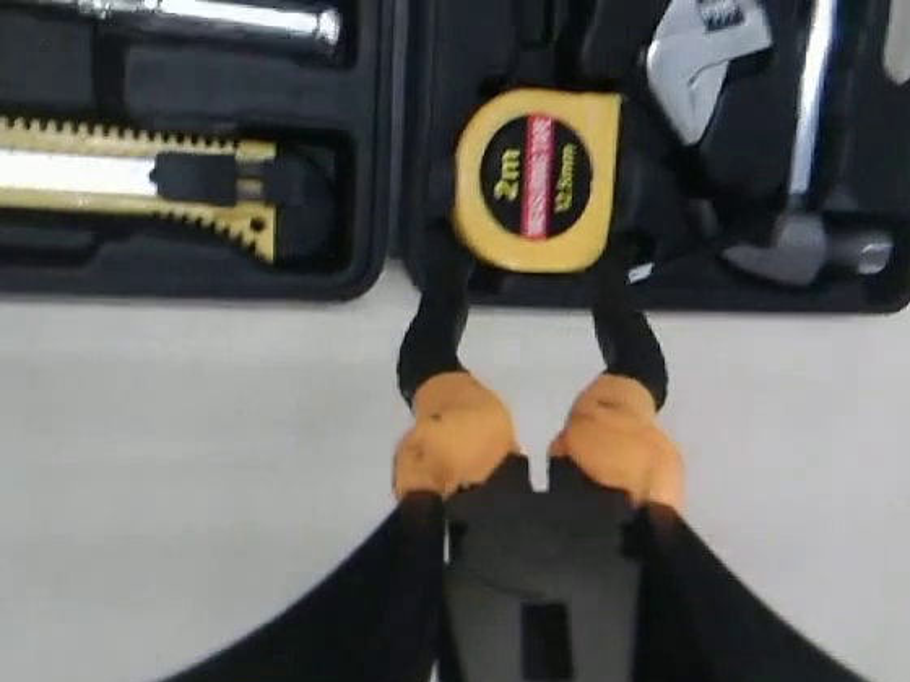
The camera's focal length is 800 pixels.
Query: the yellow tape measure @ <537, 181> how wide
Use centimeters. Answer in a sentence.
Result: The span of the yellow tape measure @ <537, 181> from edge to edge is 5.5 centimeters.
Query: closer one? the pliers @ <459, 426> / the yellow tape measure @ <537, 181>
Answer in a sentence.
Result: Of the pliers @ <459, 426> and the yellow tape measure @ <537, 181>, the shallower in depth is the pliers.
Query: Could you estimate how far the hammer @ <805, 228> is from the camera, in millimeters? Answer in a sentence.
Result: The depth of the hammer @ <805, 228> is 306 millimeters.
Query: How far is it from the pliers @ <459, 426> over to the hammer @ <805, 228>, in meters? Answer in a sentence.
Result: The actual distance between the pliers @ <459, 426> and the hammer @ <805, 228> is close to 0.227 meters.
